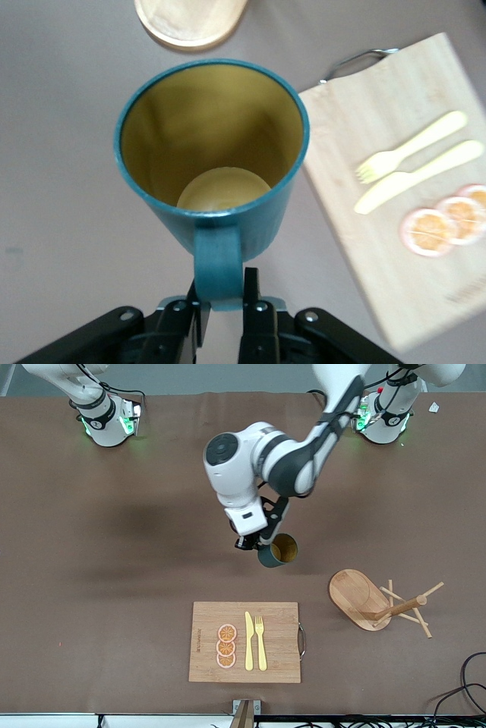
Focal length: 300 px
**If I'm looking through this camera, how far away is the point at 289,192?**
126 mm

**How long would a straight line from the cup near 213,145 to the point at 289,192 be?**
72 mm

**distance camera the point at 54,136**
357 mm

